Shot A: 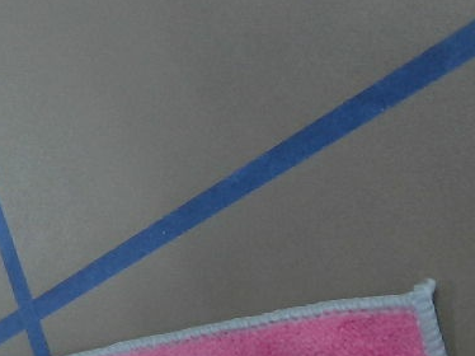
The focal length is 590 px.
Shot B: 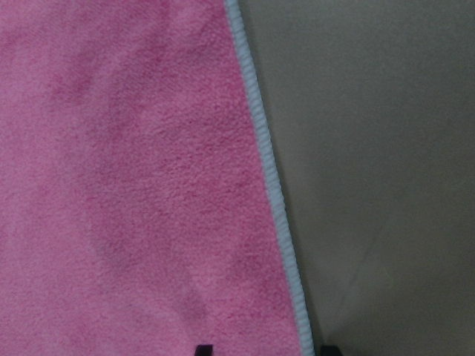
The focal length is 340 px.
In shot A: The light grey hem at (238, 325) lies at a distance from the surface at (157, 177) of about 6.9 cm.
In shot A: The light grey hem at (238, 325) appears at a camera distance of 21.5 cm.
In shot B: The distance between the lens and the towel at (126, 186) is 17.1 cm.
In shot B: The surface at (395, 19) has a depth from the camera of 13.0 cm.
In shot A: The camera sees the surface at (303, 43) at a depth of 21.2 cm.
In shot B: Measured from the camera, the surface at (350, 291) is 14.5 cm away.
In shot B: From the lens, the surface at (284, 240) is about 14.9 cm away.
